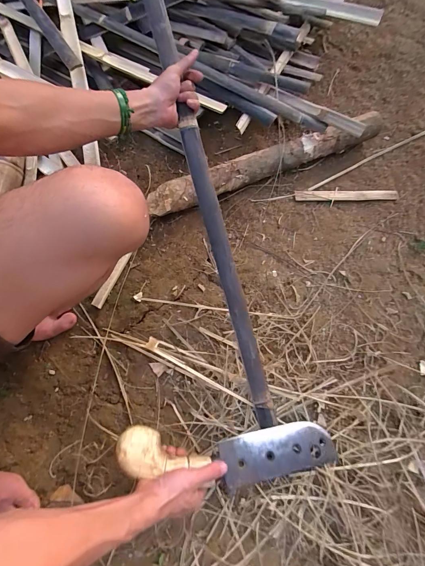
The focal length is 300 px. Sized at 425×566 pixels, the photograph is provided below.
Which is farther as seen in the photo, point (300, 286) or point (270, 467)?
point (300, 286)

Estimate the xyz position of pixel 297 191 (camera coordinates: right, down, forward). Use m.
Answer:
(0.196, -0.223, 0.732)

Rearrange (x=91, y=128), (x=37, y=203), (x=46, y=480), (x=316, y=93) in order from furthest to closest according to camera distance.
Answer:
(x=316, y=93) → (x=46, y=480) → (x=91, y=128) → (x=37, y=203)

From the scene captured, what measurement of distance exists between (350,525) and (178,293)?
1.611 ft

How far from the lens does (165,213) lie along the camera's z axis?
2.114 feet

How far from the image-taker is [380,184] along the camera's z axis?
777mm

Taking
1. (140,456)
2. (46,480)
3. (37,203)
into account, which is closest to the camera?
(37,203)

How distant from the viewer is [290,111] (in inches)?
27.15

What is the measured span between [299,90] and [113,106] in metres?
0.489

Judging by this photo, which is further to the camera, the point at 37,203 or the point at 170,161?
the point at 170,161

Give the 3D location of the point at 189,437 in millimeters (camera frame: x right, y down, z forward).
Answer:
(-46, 279, 578)

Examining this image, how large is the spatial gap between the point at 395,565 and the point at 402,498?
0.097 m

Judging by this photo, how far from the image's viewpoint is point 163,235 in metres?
0.672

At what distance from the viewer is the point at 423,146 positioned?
32.22 inches

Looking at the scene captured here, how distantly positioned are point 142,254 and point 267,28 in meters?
0.574

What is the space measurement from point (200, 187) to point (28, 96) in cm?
29.6

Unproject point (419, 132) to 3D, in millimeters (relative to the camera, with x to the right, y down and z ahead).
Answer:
(533, -399, 825)

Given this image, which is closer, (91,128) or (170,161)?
(91,128)

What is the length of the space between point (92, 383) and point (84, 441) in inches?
3.96

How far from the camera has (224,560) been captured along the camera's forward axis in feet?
1.765

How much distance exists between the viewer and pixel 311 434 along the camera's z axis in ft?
1.972

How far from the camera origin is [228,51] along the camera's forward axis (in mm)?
710

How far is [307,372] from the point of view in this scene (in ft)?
2.065
